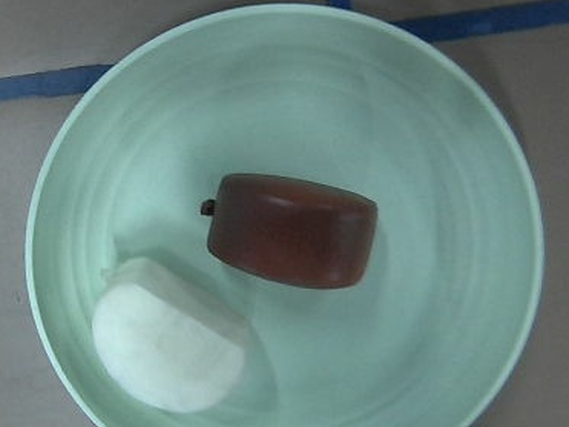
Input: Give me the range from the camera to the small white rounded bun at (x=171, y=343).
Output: Depth: 26.8 cm.
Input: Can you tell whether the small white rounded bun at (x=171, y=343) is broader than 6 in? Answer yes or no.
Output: No.
